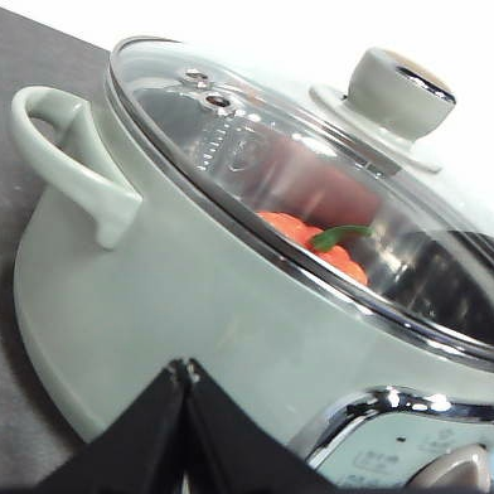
The separation between the fingertips and the lid seen at [460, 287] measures 244 mm.
